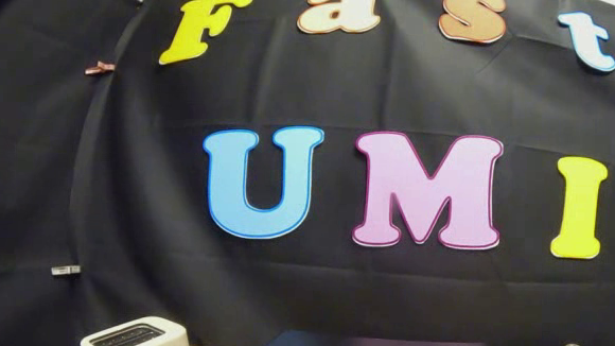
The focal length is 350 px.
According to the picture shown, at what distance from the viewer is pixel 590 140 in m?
0.734

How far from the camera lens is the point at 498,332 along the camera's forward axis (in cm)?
67.6

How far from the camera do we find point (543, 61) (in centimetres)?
80.9

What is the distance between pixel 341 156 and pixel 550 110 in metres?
0.587

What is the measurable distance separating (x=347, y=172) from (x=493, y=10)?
2.454 ft

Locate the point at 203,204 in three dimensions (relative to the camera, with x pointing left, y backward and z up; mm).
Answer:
(280, -895, -80)

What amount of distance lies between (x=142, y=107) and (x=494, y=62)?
40.98 inches

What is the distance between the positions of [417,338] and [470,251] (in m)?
0.282

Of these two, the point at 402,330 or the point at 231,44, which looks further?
the point at 231,44

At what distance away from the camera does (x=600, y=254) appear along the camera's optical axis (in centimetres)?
66.2

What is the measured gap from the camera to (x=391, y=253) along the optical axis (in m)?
0.775

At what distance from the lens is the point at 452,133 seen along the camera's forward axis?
31.76 inches

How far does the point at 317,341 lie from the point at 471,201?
0.533 m

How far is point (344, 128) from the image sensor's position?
860mm

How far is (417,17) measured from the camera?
0.895 m

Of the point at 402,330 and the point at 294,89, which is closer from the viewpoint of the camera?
the point at 402,330

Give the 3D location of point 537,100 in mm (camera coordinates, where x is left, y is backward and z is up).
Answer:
(-594, -786, 263)

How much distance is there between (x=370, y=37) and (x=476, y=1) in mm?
380

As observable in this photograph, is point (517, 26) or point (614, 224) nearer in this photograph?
point (614, 224)

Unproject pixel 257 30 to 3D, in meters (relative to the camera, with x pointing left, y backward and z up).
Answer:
(0.186, -0.981, 0.501)

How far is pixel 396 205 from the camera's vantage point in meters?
0.798
